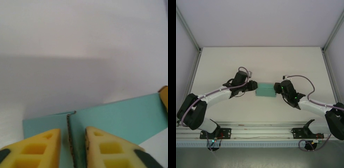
Is the closest approach of the TCP's axis to the box at (124, 117) within 0.03 m?
(A) Yes
(B) No
(B)
How far into the scene is the box at (124, 117), counting from the camera?
(A) 0.022 m
(B) 0.039 m
(C) 0.069 m
(D) 0.121 m
(D)
